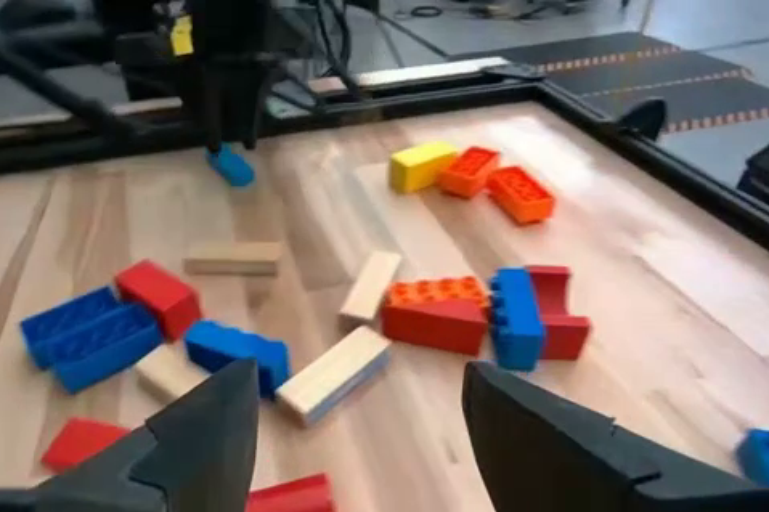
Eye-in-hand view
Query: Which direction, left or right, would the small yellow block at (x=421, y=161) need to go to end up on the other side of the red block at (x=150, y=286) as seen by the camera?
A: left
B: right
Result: A
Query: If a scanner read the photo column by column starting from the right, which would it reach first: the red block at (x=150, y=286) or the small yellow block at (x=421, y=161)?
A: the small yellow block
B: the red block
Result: A
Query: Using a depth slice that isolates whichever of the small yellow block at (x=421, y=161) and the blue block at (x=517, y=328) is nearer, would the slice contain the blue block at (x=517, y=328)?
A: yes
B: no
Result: A
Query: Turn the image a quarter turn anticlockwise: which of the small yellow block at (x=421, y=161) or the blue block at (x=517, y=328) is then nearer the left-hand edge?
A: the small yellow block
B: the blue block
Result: A
